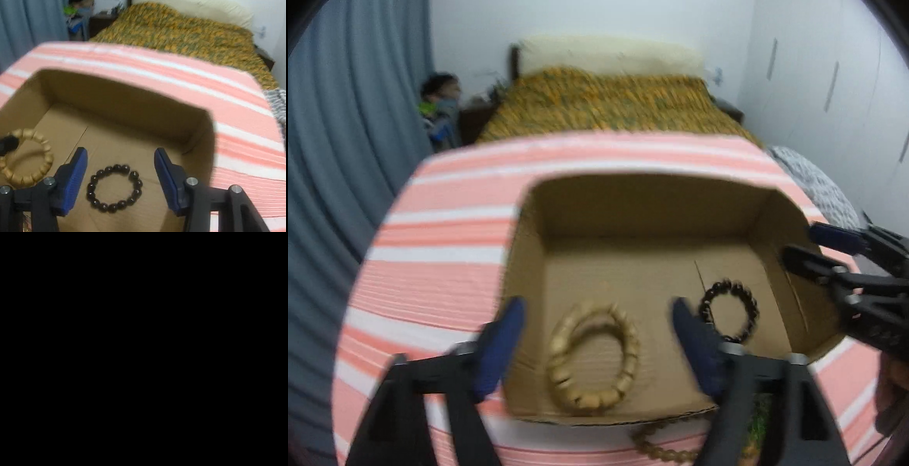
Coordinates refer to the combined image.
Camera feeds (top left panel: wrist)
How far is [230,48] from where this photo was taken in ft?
4.634

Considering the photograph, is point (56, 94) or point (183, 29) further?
point (183, 29)

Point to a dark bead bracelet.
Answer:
(114, 190)

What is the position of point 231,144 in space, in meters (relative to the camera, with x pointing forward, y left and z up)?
(0.275, -0.178, -0.057)

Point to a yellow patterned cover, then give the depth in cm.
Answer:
(187, 34), 145.3 cm

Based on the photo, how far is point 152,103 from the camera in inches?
8.79

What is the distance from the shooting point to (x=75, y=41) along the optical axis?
5.930ft

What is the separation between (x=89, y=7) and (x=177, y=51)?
1546mm

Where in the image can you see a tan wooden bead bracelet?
(31,157)

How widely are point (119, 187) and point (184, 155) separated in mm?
111

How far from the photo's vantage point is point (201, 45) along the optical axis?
1323mm

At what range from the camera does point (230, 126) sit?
305 mm

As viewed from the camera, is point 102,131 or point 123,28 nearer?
point 102,131

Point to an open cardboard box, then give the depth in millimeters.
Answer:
(123, 95), 230 millimeters

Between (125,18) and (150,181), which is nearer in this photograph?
(150,181)

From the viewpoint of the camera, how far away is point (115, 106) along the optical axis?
0.829ft

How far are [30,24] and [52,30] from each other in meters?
0.288

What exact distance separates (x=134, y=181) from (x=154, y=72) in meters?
0.289

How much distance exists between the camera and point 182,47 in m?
1.228

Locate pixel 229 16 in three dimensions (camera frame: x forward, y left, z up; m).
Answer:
(1.496, -1.162, 1.229)

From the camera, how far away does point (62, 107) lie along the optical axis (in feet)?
0.946
